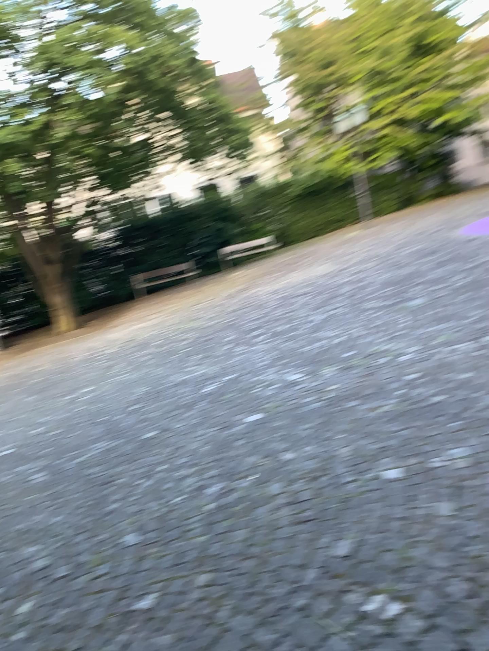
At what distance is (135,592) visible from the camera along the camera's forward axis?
227 centimetres

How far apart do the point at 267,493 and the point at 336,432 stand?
0.66 meters

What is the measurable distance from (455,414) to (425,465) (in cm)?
54

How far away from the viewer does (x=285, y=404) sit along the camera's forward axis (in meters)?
3.93

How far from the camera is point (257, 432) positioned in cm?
358

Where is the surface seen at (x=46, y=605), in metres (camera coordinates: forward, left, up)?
(2.38, 0.87, -1.26)

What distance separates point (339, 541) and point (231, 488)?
865mm

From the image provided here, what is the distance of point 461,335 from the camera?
4.19m

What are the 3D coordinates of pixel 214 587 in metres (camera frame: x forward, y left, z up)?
(2.15, 0.12, -1.07)

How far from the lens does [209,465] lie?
330 cm

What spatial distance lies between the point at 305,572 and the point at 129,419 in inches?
114

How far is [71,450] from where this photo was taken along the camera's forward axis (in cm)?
436

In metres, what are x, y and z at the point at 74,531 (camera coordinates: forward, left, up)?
(2.96, 0.93, -1.17)

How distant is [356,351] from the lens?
4.62m

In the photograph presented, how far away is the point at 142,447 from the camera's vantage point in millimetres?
3934

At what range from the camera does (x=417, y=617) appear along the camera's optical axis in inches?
66.7

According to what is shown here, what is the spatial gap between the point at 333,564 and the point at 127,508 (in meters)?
1.40

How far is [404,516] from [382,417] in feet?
3.39
